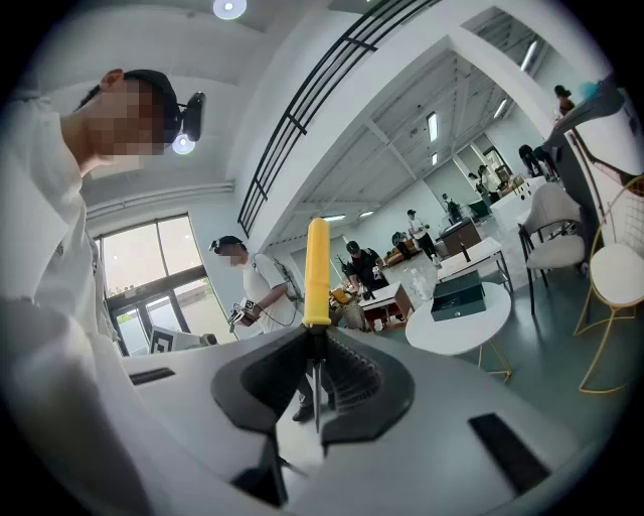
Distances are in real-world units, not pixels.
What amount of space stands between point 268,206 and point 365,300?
93.30 inches

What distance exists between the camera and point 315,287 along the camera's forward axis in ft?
0.336

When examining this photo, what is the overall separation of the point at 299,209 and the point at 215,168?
9.317 feet

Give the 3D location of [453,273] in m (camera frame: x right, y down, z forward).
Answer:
(1.284, 0.182, 1.174)

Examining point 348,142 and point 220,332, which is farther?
point 220,332

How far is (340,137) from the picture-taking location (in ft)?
4.950

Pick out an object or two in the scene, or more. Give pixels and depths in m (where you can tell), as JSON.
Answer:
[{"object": "round white table", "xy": [455, 337]}, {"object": "yellow-handled screwdriver", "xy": [316, 271], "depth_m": 0.106}]

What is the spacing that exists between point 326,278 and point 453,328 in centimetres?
68.7

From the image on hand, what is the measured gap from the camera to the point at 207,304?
3.105 meters

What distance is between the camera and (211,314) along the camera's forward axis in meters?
3.082

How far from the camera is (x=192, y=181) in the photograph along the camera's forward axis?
3.232 m

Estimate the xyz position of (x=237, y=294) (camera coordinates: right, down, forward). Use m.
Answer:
(-1.983, 0.981, 3.394)

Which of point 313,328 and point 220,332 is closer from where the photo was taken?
point 313,328

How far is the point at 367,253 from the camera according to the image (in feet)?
7.714

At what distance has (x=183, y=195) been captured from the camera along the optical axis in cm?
314.4

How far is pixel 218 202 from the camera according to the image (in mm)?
3866

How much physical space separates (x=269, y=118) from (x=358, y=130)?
1809 millimetres

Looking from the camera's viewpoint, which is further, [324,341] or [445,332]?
[445,332]
